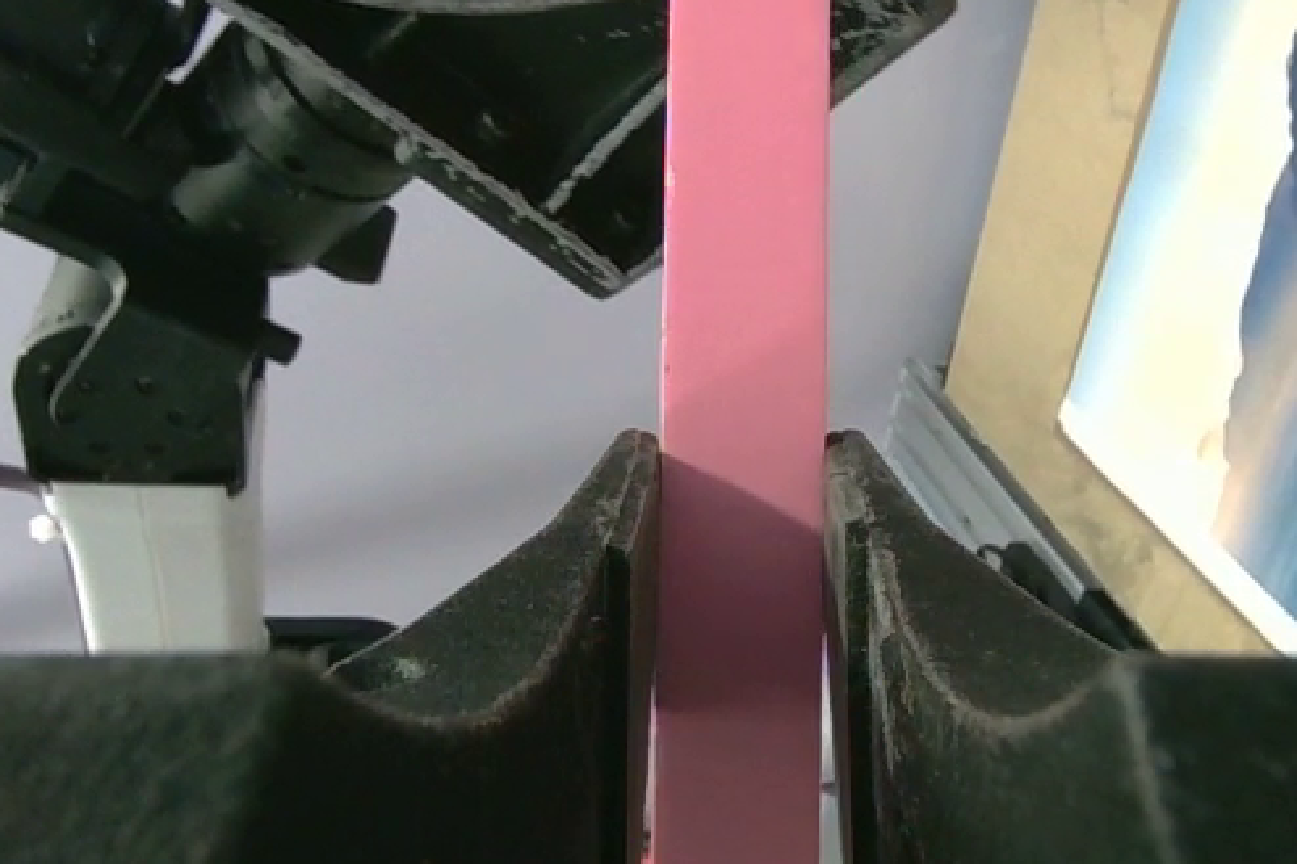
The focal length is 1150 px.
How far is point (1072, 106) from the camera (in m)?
0.645
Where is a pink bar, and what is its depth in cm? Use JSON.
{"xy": [746, 87], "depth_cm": 13.2}
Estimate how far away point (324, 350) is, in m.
0.731
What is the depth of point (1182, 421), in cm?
53.8
